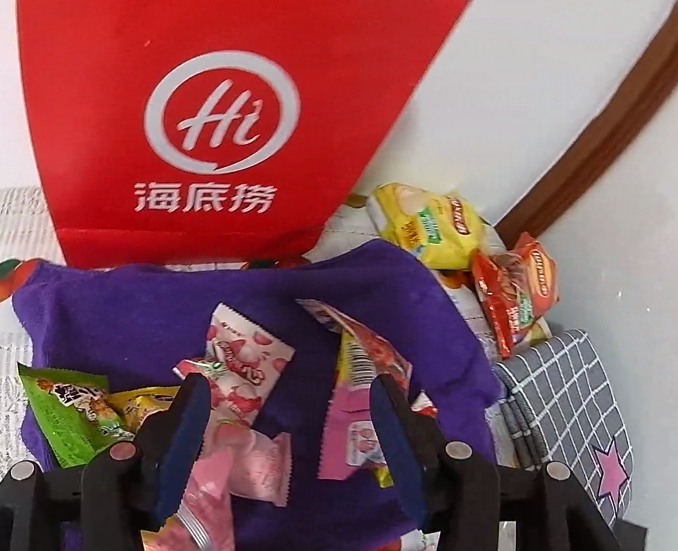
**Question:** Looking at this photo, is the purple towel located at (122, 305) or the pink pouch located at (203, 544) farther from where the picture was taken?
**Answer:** the purple towel

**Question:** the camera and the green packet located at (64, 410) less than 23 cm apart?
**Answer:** yep

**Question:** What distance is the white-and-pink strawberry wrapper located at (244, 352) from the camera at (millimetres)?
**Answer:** 252 mm

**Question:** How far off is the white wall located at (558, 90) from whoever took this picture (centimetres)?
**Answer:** 38.3 cm

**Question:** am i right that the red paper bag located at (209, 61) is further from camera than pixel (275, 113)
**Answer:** nope

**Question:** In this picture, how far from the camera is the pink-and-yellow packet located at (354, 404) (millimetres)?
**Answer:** 209 mm

